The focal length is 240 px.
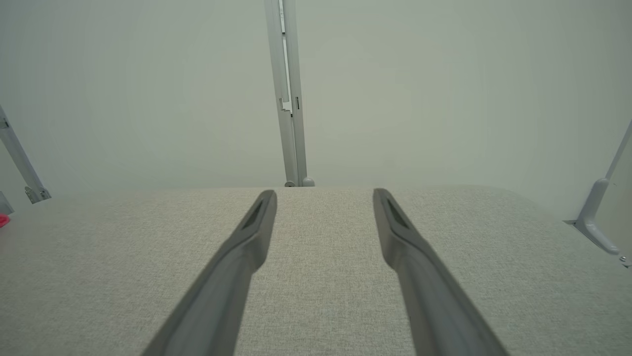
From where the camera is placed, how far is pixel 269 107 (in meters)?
0.705

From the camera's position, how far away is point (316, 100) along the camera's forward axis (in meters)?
0.700

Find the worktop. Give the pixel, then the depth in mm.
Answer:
(321, 277), 270 mm

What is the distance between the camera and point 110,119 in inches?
29.65

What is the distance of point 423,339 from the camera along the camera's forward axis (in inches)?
2.41

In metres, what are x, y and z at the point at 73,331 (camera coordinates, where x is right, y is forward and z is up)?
(-0.237, 0.223, -0.149)

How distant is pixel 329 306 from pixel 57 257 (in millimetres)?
377

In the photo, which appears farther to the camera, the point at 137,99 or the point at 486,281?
the point at 137,99

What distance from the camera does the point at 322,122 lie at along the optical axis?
0.727 meters

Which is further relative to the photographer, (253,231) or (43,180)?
(43,180)

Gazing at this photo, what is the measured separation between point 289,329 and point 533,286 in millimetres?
257

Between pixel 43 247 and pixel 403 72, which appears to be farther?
pixel 403 72

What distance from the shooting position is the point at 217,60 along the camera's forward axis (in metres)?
0.660

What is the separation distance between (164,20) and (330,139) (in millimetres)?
550

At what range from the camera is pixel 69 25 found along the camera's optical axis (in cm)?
64.3

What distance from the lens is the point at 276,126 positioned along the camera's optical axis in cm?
72.6

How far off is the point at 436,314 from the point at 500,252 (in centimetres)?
31.0

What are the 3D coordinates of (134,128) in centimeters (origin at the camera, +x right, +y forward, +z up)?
(-57.6, 76.0, 15.6)
